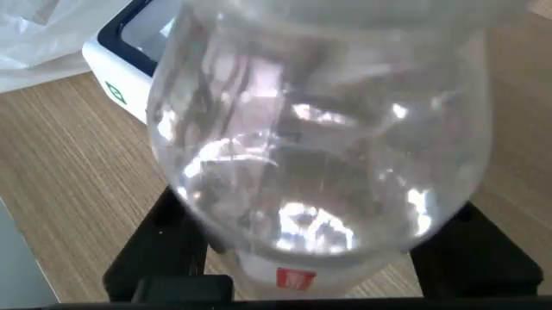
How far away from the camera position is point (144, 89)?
174 millimetres

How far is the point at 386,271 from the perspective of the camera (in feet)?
0.55
